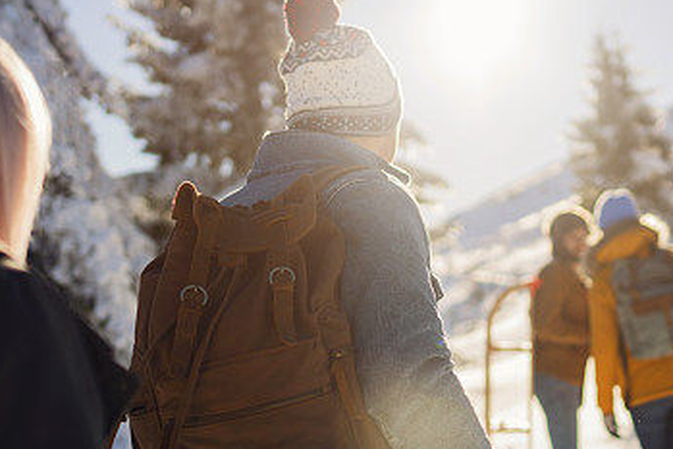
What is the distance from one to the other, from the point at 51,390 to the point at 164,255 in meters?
0.93

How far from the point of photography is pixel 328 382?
1.68m

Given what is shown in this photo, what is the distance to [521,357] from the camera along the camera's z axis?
2152cm

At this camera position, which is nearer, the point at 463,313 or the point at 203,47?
the point at 203,47

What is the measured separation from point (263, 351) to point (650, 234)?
3789 millimetres

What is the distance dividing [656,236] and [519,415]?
917 cm

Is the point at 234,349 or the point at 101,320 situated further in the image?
the point at 101,320

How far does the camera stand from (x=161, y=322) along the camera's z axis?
185 cm

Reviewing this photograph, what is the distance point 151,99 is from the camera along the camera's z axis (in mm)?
12846

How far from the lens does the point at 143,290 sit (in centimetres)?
202

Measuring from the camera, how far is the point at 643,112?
23.6 meters

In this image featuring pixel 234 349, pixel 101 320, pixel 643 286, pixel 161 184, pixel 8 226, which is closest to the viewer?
pixel 8 226

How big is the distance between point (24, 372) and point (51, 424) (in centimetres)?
7

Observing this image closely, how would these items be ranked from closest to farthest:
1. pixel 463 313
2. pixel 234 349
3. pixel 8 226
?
1. pixel 8 226
2. pixel 234 349
3. pixel 463 313

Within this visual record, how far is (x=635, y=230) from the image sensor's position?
482 centimetres

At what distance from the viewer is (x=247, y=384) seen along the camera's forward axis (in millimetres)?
1718

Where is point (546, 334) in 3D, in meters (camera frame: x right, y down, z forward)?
(1.60, 0.83, 5.66)

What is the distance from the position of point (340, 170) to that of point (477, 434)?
0.70m

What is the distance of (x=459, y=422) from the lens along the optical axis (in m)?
1.64

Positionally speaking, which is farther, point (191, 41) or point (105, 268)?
point (191, 41)

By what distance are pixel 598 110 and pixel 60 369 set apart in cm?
2493

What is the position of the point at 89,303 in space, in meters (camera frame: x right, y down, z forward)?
(-2.16, 0.73, 7.35)

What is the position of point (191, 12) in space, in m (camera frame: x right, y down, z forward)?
(-2.31, -3.50, 13.60)
